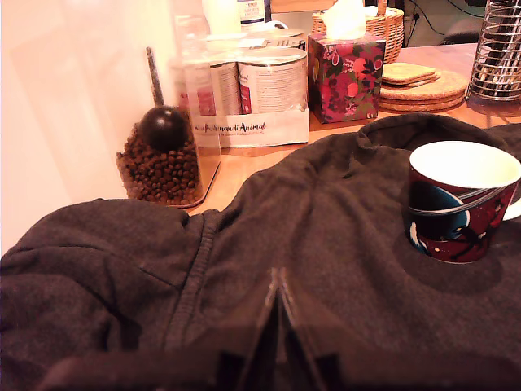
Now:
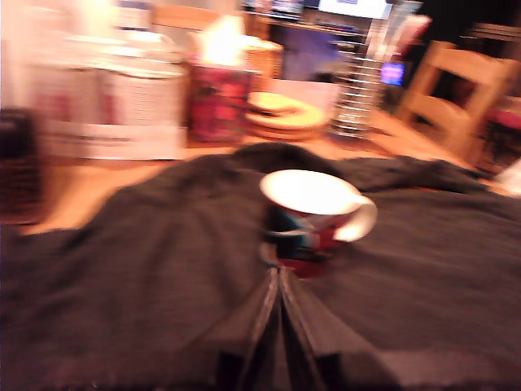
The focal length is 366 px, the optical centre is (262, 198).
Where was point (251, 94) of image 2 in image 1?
[382, 67]
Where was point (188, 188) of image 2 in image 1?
[322, 169]
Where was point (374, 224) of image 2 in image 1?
out of view
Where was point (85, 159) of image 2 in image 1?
[227, 148]
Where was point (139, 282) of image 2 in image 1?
[286, 259]
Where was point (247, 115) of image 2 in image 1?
[378, 89]
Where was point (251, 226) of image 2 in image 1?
[393, 205]
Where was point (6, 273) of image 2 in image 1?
[176, 248]
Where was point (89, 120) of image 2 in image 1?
[227, 112]
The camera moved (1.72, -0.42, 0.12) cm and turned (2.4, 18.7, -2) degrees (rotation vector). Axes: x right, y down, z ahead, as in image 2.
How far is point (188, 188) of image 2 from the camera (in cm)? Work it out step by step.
Same point in image 1: (322, 169)
Lens distortion: small
Without the rotation = (322, 169) rotated by (-2.4, -18.7, 2) degrees = (202, 185)
Parallax in x = 202 - 188 = 14 px
Pixels from centre = 202 - 262 = -60 px
Depth = (focal length * move right - pixels from centre * move ahead) / parallax = (366 * 1.72 - (-60) * 0.12) / 14 = (629.52 - (-7.2)) / 14 = 636.72 / 14 = 45.5 cm
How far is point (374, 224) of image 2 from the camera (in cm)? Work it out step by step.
Same point in image 1: out of view, so can't triangulate
Depth by eye ≈ 43.2 cm
